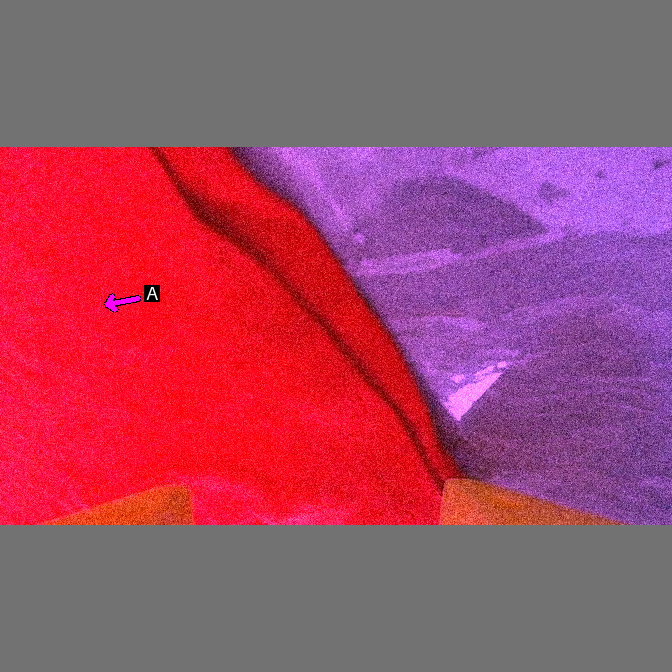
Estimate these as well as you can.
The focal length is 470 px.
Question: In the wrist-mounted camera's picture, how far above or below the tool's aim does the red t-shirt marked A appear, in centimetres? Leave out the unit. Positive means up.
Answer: 2.4

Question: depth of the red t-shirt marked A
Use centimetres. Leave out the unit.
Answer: 12.6

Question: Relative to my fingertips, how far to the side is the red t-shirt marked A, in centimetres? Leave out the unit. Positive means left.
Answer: 5.6

